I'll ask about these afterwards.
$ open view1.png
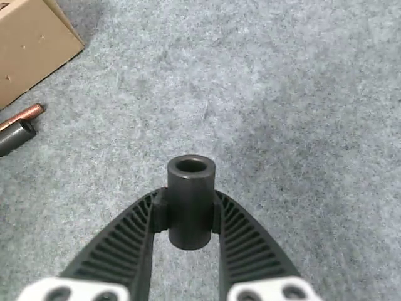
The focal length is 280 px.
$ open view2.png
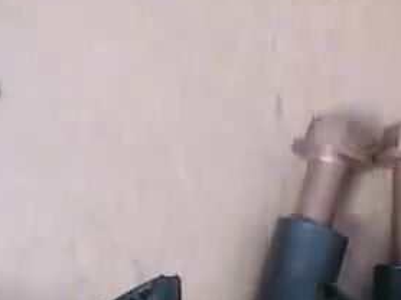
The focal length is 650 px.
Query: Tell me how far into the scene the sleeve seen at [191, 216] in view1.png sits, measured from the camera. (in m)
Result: 0.116 meters.
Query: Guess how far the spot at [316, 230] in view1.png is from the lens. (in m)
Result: 0.198 meters.
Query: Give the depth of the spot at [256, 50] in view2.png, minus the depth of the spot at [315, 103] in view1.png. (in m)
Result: -0.047 meters.
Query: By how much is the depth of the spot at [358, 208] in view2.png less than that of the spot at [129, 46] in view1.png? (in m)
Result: 0.097 meters.
